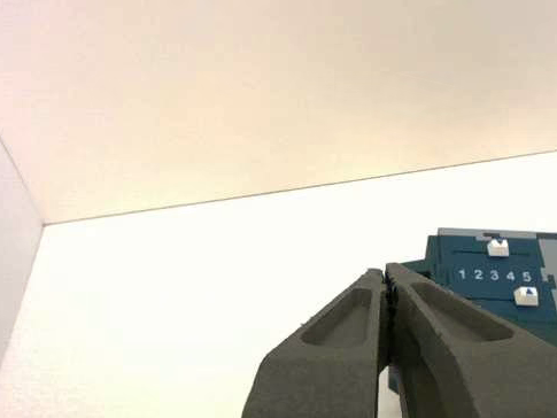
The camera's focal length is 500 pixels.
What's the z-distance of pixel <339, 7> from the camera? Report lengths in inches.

It's 20.6 inches away.

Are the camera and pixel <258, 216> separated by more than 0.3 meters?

yes

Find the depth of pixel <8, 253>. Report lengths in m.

Around 0.588 meters.

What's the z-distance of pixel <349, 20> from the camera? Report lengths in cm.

About 53.2 centimeters.

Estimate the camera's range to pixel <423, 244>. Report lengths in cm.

Roughly 58.6 centimeters from the viewpoint.

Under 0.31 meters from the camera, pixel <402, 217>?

no

